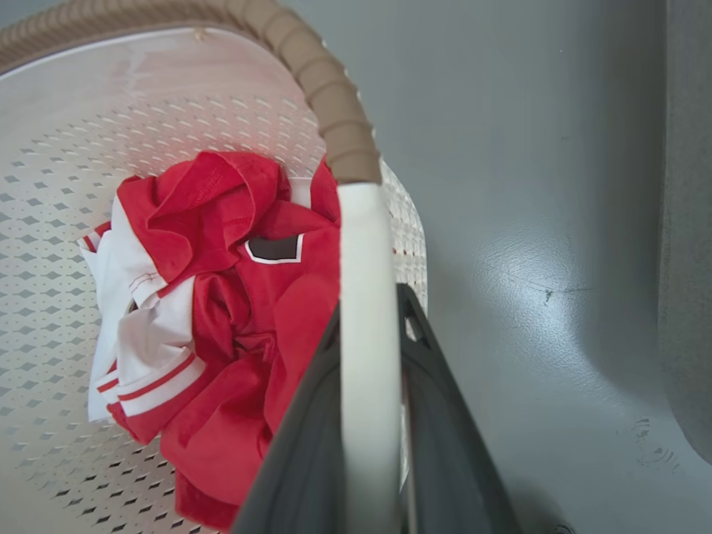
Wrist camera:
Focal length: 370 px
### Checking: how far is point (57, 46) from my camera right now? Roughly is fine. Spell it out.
one hundred twenty-eight millimetres

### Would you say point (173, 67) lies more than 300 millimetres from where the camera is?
no

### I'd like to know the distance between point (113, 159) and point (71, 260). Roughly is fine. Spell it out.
eighty-two millimetres

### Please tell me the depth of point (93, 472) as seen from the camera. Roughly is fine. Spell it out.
two hundred thirteen millimetres

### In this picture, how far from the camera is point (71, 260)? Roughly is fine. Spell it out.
two hundred forty-two millimetres

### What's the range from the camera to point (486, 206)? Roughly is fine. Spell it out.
two hundred thirty-eight millimetres

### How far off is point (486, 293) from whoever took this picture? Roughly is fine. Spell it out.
two hundred thirty-eight millimetres

